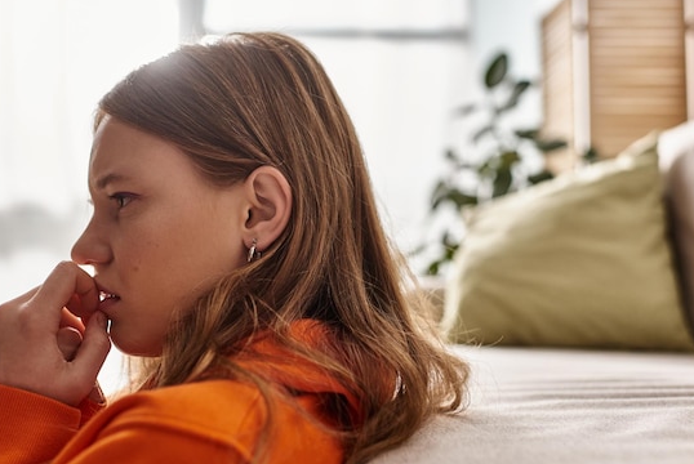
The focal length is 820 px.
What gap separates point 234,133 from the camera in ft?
2.65

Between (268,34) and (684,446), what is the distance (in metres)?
0.59

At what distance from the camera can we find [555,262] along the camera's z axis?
1.62 meters

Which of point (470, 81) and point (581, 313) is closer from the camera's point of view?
point (581, 313)

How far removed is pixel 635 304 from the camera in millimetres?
1526

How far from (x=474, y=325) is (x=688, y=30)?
1.58m

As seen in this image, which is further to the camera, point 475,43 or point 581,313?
point 475,43

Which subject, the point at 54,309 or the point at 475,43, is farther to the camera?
the point at 475,43

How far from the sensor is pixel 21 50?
10.0 ft

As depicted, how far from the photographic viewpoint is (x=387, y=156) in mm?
3185

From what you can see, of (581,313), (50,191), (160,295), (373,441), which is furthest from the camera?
(50,191)

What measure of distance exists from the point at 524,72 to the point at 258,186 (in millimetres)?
2721

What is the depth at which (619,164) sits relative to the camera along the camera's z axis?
1.69m

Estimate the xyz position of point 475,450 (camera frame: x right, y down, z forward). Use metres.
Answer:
(0.10, 0.16, 0.62)

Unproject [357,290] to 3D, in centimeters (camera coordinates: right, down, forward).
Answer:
(1, 6, 82)

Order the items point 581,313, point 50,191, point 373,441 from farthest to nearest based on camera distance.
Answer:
point 50,191 → point 581,313 → point 373,441

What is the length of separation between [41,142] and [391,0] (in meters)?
1.43

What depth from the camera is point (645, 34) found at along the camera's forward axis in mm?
2696

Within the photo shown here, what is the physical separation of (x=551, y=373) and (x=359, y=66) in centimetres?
224

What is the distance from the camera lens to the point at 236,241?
0.79m

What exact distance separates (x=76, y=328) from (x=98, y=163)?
0.20 m

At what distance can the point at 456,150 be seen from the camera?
3197mm

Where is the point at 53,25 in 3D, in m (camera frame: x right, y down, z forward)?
(-1.10, -0.78, 3.07)
